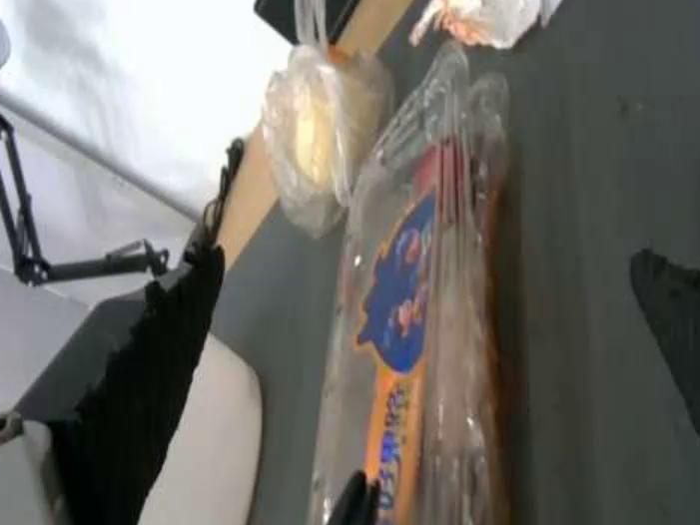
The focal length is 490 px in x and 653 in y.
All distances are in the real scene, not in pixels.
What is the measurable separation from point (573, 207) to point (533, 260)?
0.023 metres

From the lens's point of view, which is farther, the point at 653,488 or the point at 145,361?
the point at 653,488

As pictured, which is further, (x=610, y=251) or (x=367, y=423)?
(x=367, y=423)

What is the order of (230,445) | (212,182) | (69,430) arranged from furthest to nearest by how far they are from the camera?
(212,182) → (230,445) → (69,430)

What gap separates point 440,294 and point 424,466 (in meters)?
0.052

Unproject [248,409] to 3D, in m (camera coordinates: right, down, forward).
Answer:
(-0.076, 0.084, 0.377)

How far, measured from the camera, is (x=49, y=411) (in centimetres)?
7.7

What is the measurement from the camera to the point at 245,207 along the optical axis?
2.325ft

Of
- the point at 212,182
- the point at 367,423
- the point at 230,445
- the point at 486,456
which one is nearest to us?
the point at 486,456

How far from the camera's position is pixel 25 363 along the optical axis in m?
1.125

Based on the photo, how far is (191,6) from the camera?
2.462ft

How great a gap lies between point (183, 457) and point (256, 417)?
2.72 inches

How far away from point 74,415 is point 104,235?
110.0cm

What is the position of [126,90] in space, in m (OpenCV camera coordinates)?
(-0.382, -0.222, 0.864)

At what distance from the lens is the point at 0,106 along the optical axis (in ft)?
2.957

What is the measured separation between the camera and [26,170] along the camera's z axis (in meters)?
0.972

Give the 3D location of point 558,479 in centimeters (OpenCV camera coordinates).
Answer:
(7.1, 5.6, 16.1)

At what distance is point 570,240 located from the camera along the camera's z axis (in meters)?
0.186

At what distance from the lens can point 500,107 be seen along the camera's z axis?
0.245 meters

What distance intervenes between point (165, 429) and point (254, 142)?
76.6cm

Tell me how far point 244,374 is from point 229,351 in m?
0.019

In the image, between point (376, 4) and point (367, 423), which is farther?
point (376, 4)

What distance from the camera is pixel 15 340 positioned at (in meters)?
1.129
